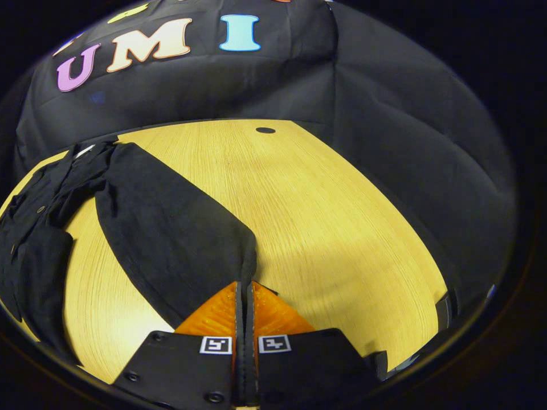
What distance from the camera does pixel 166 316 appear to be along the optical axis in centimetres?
10.1

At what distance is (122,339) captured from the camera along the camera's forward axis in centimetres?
7.0

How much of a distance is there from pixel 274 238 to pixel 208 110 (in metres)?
0.71

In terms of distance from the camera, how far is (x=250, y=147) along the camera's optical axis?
36.3 cm

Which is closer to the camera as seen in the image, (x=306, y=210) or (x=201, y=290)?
(x=201, y=290)

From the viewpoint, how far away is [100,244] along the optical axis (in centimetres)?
13.5

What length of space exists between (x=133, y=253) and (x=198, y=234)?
0.07 metres

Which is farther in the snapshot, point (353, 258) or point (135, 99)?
point (135, 99)

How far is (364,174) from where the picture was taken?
781 mm

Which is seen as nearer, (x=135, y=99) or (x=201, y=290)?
(x=201, y=290)

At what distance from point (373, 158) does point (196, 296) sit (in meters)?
0.83

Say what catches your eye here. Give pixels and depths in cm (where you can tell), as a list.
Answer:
- black garment (49,228)
- wooden table (322,216): 22.7 cm

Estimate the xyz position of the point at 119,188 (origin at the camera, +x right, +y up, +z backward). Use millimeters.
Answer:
(-217, 34, -204)

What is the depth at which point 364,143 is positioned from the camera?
72.2cm

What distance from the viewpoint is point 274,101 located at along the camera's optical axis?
0.70m

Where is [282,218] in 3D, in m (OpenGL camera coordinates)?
(0.011, -0.017, -0.213)

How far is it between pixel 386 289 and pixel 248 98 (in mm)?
815

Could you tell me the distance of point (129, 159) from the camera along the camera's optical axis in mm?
266
